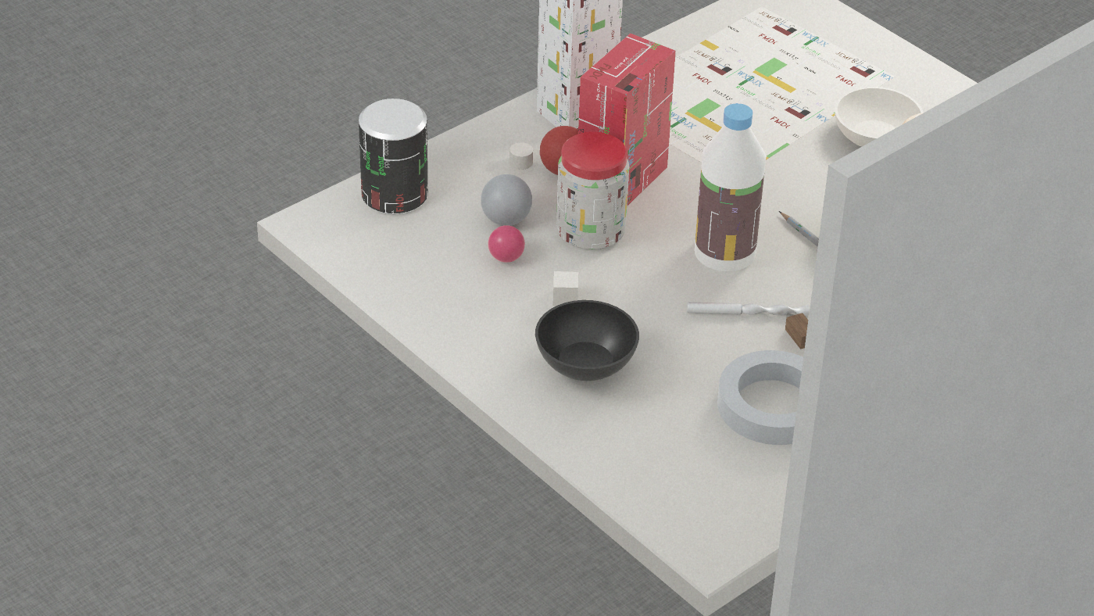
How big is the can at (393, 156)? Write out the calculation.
True size ≈ 12.7 cm
Edges: (392, 98), (394, 214)
Size in the image = sqrt((394 - 392)^2 + (214 - 98)^2) = 116 px
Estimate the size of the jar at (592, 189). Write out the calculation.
True size ≈ 12.6 cm
Edges: (590, 249), (594, 132)
Size in the image = sqrt((594 - 590)^2 + (249 - 132)^2) = 117 px
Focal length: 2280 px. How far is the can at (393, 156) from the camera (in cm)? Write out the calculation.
Distance from the camera = focal length * true size / size in the image = 2280 * 12.7 / 116 = 249.6 cm
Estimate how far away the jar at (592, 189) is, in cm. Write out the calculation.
Distance from the camera = focal length * true size / size in the image = 2280 * 12.6 / 117 = 245.5 cm
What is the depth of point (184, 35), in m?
3.855
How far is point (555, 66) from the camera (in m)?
2.601
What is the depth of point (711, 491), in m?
2.208
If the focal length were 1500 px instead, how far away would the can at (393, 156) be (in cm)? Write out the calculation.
Distance from the camera = focal length * true size / size in the image = 1500 * 12.7 / 116 = 164.2 cm
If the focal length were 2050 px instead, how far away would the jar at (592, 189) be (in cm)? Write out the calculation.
Distance from the camera = focal length * true size / size in the image = 2050 * 12.6 / 117 = 220.8 cm
